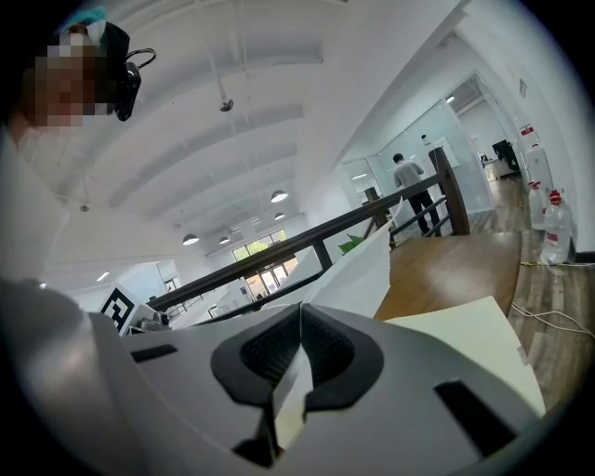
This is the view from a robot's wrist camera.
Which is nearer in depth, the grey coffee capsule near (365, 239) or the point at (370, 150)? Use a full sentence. I'd need a view that shows the grey coffee capsule, and this one doesn't.
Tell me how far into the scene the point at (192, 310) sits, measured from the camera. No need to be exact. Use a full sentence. The point at (192, 310) lies at roughly 3.8 metres from the camera.
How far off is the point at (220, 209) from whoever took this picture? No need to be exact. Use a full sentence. The point at (220, 209) is at a depth of 4.6 metres.
